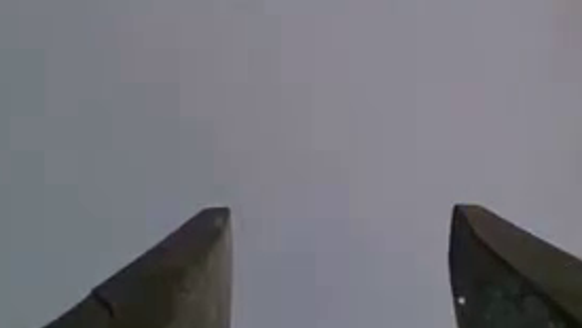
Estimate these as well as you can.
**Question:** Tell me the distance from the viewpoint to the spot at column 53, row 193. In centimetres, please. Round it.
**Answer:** Roughly 19 cm.

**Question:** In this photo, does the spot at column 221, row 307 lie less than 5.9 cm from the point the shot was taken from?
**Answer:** Nope.

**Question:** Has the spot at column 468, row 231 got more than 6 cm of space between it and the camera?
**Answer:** Yep.

